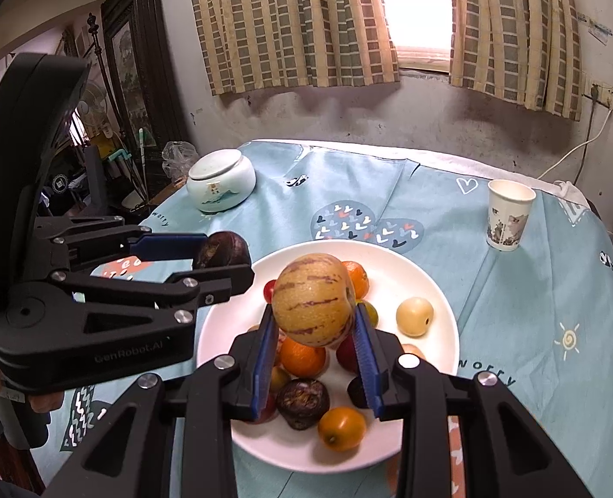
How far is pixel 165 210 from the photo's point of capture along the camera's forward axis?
0.51m

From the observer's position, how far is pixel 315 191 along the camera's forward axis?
1.521 feet

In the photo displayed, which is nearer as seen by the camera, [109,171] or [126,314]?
[126,314]

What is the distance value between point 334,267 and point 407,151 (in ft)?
1.66

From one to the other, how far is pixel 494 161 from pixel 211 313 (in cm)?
103.7

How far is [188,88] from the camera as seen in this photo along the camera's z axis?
1.24 meters

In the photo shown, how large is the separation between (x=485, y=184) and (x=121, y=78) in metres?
1.96

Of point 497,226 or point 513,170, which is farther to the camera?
point 513,170

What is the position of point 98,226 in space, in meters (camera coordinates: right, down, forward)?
(-0.125, -0.013, 0.124)

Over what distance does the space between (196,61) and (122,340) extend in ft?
5.08

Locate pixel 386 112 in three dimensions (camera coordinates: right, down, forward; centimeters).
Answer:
(30.2, -52.2, 89.4)

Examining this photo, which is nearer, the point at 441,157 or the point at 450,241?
the point at 450,241

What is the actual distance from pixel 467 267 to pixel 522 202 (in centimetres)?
11.2

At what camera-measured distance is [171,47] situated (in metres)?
1.06

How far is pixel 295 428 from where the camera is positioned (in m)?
0.19

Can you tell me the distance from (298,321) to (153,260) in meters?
0.11

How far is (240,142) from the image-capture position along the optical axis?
4.383ft

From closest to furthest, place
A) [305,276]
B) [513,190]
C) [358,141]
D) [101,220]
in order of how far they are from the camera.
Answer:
[305,276] → [101,220] → [513,190] → [358,141]

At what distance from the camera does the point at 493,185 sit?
0.28 metres

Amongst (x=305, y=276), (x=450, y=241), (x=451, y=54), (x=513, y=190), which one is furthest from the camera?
(x=451, y=54)

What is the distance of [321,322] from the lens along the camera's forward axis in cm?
9.7

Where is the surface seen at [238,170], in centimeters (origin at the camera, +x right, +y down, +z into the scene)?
(-12.2, -13.9, 45.4)

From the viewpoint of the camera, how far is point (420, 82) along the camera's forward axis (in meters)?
0.74
